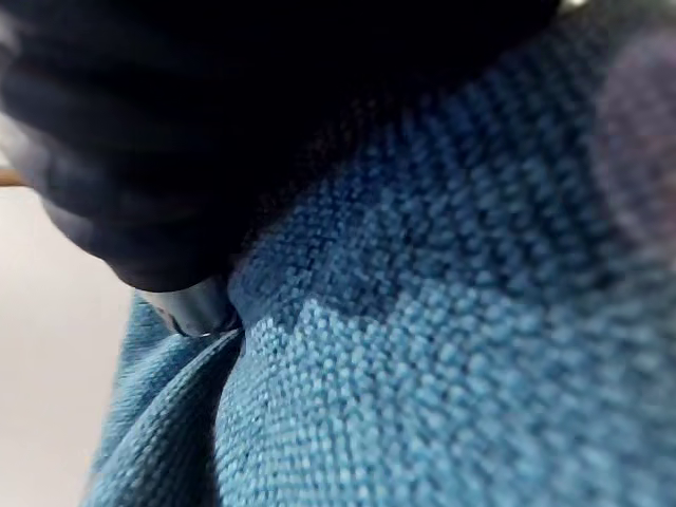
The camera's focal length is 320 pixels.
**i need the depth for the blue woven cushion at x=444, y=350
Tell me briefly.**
I'd say 1.8 in.

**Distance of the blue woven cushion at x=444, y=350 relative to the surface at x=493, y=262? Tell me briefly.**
Approximately 0.6 in.

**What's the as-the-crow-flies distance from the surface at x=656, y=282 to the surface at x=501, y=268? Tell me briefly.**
Roughly 0.6 in.

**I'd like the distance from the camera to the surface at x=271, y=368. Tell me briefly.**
The depth is 2.6 in.

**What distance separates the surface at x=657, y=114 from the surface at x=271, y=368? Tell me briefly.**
Somewhere around 2.8 in.

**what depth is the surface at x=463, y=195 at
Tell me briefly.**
I'd estimate 1.9 in.

